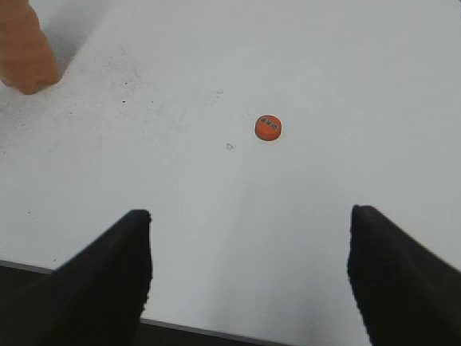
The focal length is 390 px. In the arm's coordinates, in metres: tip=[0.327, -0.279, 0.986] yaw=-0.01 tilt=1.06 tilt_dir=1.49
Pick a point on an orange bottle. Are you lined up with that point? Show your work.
Orange bottle: at (27, 59)
Where the gripper would land, going straight down: below the picture
Gap right in the picture ≈ -0.200 m
Gap up in the picture ≈ 0.267 m
Picture right, in the arm's axes = (cos(yaw), sin(yaw)) = (cos(-0.01), sin(-0.01)) = (1.000, -0.010)
Picture up, in the arm's axes = (-sin(yaw), cos(yaw)) = (0.010, 1.000)
Move = gap right × picture right + gap up × picture up = -0.200 × (1.000, -0.010) + 0.267 × (0.010, 1.000) = (-0.197, 0.269) m
Goal = tip + move = (0.327, -0.279) + (-0.197, 0.269) = (0.130, -0.010) m
Length of the move = √((-0.197)² + 0.269²) = 0.333 m
Lined up (within 0.02 m)? 0.333 ≥ 0.02, so no
